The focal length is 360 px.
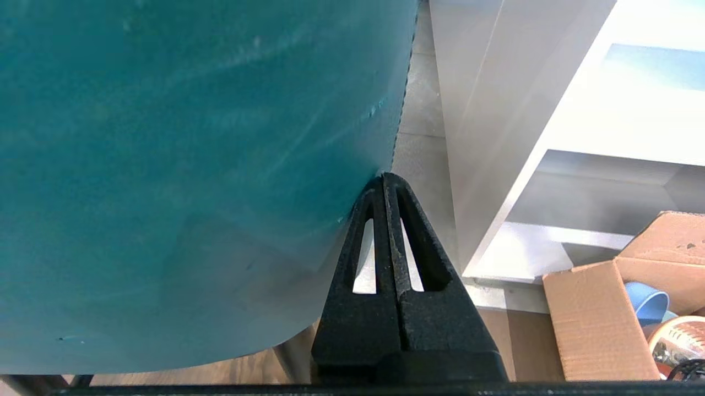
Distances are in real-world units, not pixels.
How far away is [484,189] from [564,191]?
1.225ft

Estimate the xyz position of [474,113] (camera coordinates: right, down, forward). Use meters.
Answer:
(0.282, -0.202, 0.853)

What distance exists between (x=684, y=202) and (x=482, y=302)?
24.08 inches

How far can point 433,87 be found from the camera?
1.471m

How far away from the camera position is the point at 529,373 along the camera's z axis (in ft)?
2.350

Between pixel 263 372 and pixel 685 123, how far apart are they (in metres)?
0.837

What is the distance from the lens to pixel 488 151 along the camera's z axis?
0.709 meters

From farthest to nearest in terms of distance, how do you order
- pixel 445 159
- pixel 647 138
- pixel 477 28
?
pixel 445 159, pixel 477 28, pixel 647 138

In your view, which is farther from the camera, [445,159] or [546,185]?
[445,159]

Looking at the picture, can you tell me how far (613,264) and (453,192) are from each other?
1.287ft

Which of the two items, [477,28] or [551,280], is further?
[477,28]

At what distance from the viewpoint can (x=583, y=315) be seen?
0.627 meters

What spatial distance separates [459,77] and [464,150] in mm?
308

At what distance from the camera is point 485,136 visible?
2.426 feet

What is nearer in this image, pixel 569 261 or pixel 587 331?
pixel 587 331

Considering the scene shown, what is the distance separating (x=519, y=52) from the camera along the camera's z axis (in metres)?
0.605

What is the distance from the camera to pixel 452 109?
1117mm

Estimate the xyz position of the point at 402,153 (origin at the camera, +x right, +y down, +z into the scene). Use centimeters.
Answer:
(15.0, -14.4, 117.0)

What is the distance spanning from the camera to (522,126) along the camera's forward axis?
1.823 feet

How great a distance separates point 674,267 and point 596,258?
5.65 inches

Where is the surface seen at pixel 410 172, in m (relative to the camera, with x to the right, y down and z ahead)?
(0.167, -0.076, 1.110)

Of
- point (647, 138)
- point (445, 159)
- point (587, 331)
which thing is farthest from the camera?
point (445, 159)

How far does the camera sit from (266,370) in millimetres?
703
